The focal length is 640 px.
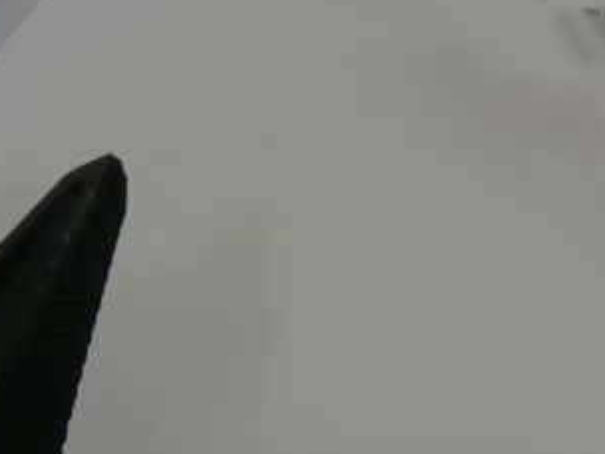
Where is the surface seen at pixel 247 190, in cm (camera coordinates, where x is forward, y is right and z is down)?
(35.9, -3.0, -2.1)

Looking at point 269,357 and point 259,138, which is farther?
point 259,138

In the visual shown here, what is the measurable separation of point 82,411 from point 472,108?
0.941ft

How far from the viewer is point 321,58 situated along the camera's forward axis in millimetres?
455

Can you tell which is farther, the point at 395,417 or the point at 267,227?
the point at 267,227

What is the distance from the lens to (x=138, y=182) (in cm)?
36.6

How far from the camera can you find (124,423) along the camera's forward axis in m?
0.26

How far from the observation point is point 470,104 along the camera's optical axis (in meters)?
0.41

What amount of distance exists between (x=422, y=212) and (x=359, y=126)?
82 millimetres

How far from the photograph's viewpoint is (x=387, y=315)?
0.29m

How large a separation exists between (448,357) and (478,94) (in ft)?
0.68

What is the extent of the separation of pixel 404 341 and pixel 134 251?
0.14 m

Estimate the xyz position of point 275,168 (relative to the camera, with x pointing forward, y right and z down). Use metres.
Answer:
(0.371, -0.015, -0.034)

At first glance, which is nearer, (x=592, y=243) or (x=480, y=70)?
(x=592, y=243)

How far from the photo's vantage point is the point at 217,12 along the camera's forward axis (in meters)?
0.51

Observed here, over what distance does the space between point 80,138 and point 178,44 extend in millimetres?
121

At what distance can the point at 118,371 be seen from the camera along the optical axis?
28.0 cm

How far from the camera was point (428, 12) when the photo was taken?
0.50m

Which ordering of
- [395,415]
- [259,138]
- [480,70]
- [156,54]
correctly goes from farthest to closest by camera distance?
[156,54], [480,70], [259,138], [395,415]

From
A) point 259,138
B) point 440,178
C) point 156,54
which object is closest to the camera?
point 440,178

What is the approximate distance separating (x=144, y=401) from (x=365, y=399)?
9.1cm

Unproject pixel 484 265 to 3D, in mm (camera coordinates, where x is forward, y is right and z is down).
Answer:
(315, 89, 19)

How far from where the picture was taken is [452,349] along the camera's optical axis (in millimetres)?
282
